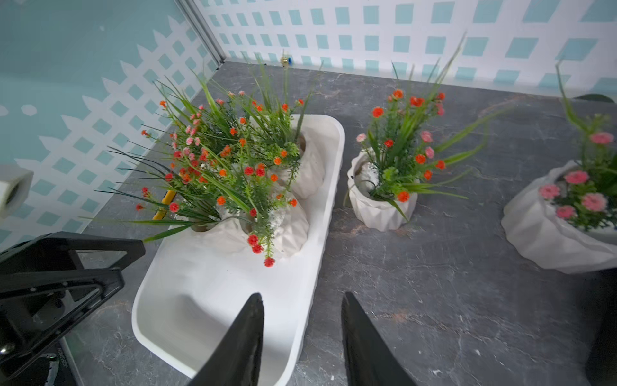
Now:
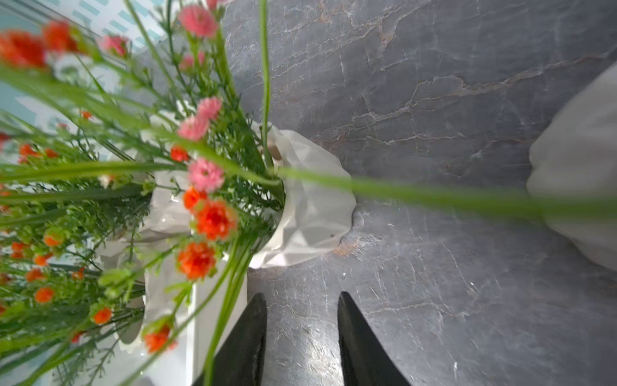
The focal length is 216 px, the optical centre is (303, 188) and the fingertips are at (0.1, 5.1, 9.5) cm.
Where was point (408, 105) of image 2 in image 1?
[451, 172]
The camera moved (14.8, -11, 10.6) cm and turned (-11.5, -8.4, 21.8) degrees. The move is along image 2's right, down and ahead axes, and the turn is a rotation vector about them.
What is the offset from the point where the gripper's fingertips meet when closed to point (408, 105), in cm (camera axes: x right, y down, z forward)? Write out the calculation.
In image 1: (451, 172)
Lens distortion: small
With the camera's turn undone = (451, 172) rotated by (11.5, 8.4, -21.8) degrees = (485, 51)
Parallax in x = 485 - 408 = 77 px
Pixels from centre = 485 - 303 = 182 px
Depth = (focal length * move right - pixels from centre * move ahead) / parallax = (216 * 14.8 - 182 * 10.6) / 77 = (3196.8 - 1929.2) / 77 = 1267.6 / 77 = 16.5 cm
Right of the camera: about 8.0 cm
Down from the camera: about -5.8 cm
From the fingertips = (right, down, depth) - fingertips = (8.0, -5.8, 16.5) - (0.1, 5.1, 9.5) = (7.9, -10.9, 7.0) cm
Would closing now pinch that exact spot? no
